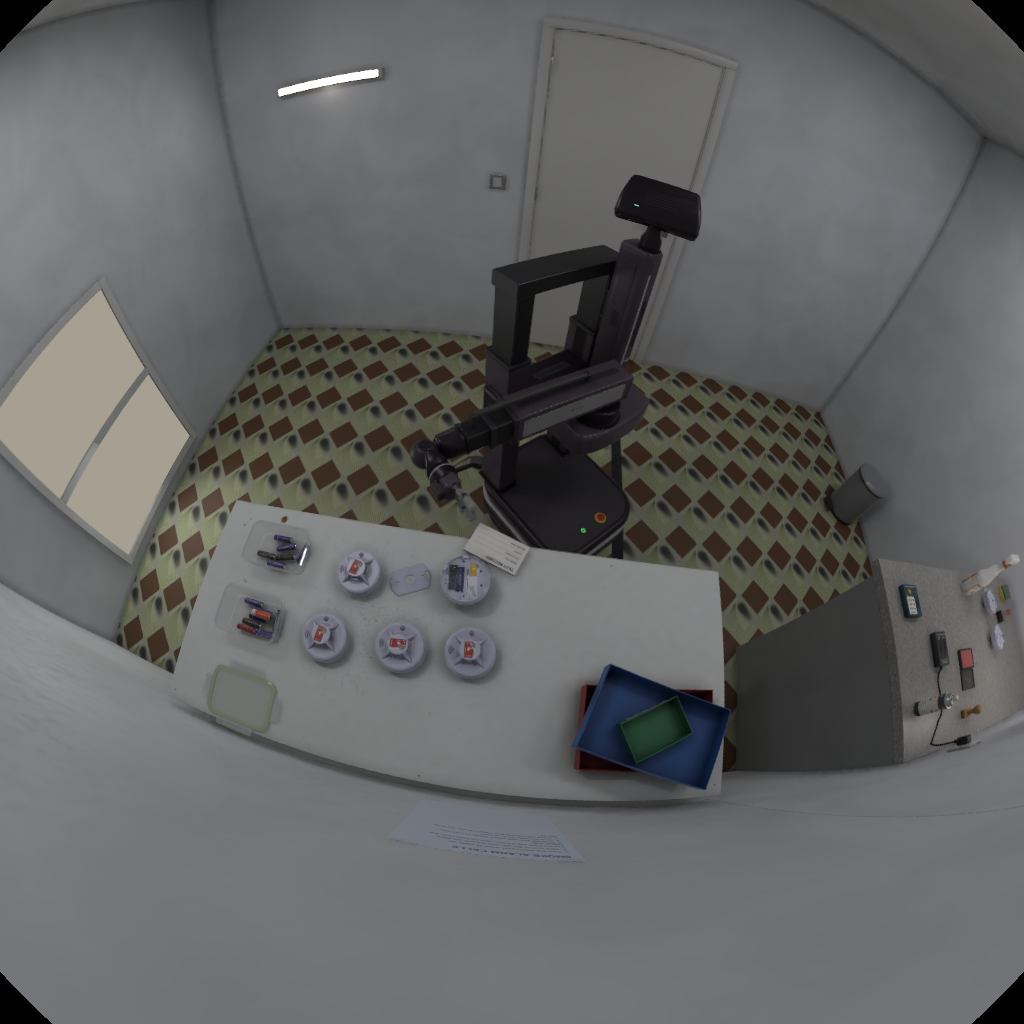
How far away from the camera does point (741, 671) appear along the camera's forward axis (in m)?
1.574

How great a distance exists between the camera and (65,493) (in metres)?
1.056

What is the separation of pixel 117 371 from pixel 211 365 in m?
0.763

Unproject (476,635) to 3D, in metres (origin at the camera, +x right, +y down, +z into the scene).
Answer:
(-0.070, 0.243, 0.789)

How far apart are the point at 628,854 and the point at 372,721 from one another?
0.542 m

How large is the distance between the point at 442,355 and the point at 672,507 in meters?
1.676

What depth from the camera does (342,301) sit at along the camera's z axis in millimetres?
2436

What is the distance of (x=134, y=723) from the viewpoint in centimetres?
35.7

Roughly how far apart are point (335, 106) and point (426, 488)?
2.177m

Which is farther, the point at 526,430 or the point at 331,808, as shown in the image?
the point at 526,430

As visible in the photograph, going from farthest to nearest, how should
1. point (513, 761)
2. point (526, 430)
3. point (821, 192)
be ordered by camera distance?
point (821, 192) → point (526, 430) → point (513, 761)

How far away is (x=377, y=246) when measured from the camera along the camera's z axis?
6.801ft

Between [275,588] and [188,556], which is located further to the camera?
[188,556]

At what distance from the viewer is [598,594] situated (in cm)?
87.9

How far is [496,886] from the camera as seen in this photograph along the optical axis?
241 mm

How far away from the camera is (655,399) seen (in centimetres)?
244.8

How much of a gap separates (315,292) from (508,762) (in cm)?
293.3

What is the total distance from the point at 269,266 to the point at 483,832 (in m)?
3.172

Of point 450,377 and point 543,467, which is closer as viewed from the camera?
point 543,467

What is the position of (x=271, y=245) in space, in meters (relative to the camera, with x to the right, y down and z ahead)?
(-1.587, -1.758, 2.018)

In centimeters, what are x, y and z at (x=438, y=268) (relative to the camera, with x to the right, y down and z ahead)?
(-44.8, -148.3, 220.2)

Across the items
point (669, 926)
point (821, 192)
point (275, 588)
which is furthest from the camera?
point (821, 192)

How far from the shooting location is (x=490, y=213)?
6.119ft
